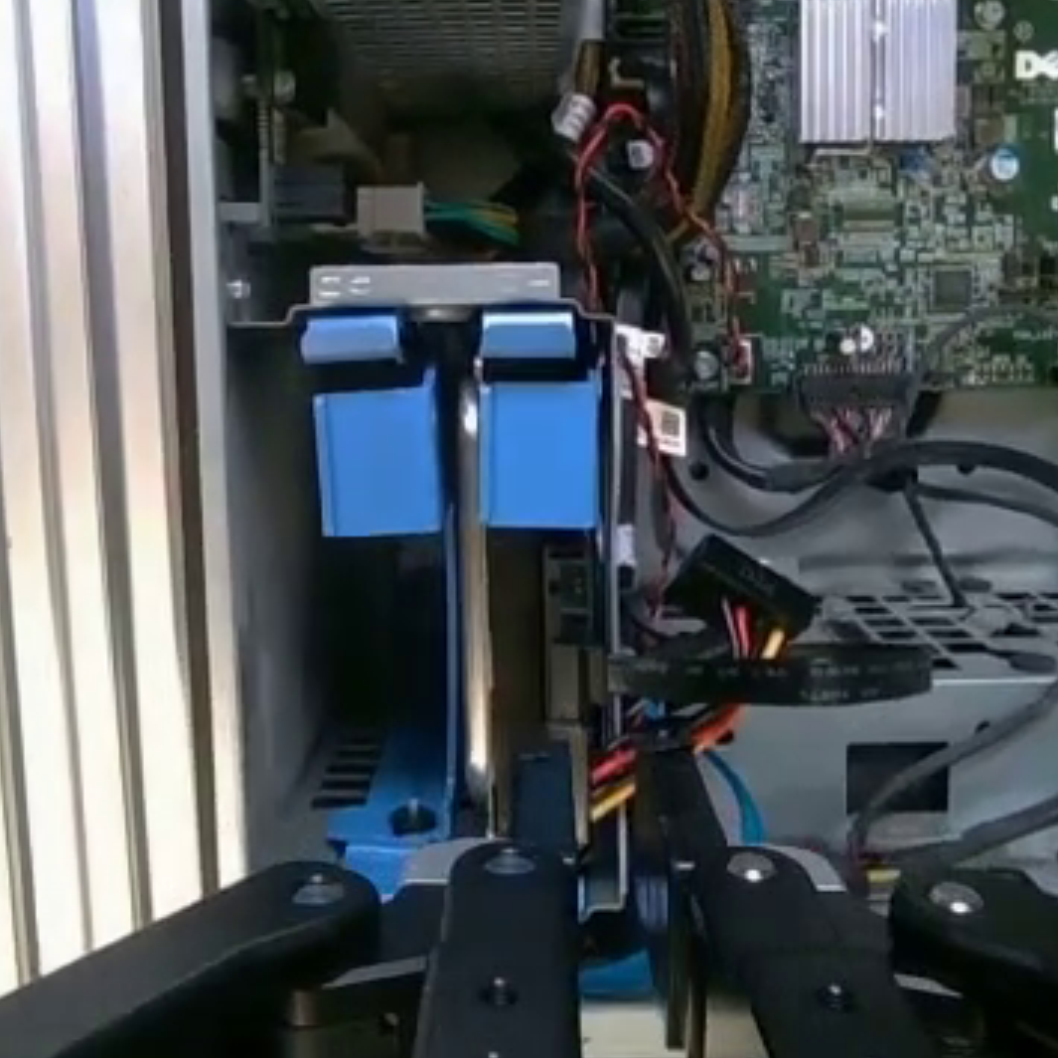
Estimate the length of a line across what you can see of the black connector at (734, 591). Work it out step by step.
True size ≈ 2.4 cm
Edges: (683, 566), (806, 627)
Size in the image = √((806 − 683)² + (627 − 566)²) = 137 px
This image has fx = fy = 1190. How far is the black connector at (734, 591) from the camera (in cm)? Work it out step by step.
Distance from the camera = focal length × true size / size in the image = 1190 × 2.4 / 137 = 20.8 cm
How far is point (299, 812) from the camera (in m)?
0.260
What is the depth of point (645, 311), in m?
0.308
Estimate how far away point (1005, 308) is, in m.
0.344
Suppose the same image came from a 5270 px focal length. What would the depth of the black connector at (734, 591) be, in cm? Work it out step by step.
Distance from the camera = focal length × true size / size in the image = 5270 × 2.4 / 137 = 92.3 cm
